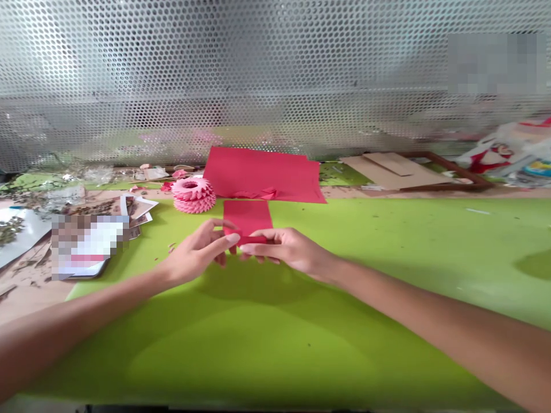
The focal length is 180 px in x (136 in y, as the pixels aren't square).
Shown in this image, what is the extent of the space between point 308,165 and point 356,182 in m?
0.15

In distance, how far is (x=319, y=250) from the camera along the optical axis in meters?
0.26

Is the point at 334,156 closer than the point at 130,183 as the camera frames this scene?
No

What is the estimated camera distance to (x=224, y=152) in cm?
53.2

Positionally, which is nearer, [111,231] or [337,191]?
[111,231]

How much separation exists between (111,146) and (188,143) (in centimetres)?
38.2

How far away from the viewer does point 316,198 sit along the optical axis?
1.671 ft

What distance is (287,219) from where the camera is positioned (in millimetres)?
426

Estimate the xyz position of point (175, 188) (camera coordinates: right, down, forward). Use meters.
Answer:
(-0.212, -0.052, 0.351)

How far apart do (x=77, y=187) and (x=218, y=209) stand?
437 millimetres

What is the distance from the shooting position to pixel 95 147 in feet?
2.24

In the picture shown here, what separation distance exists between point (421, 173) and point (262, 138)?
1.912ft

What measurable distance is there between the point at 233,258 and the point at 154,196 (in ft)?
1.07

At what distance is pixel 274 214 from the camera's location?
1.411ft

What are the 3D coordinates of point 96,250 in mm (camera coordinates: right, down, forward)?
(-343, 118, 278)

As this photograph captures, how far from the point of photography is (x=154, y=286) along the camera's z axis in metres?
0.19

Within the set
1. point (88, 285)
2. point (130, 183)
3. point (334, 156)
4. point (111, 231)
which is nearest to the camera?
point (88, 285)

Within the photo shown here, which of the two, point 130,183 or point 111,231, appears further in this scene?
point 130,183

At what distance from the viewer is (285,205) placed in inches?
18.29

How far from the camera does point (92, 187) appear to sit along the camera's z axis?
412mm

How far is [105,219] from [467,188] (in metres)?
1.14

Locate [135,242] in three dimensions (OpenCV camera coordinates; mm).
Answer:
(-268, 95, 299)

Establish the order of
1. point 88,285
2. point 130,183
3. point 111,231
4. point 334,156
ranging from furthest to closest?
point 334,156 → point 130,183 → point 111,231 → point 88,285
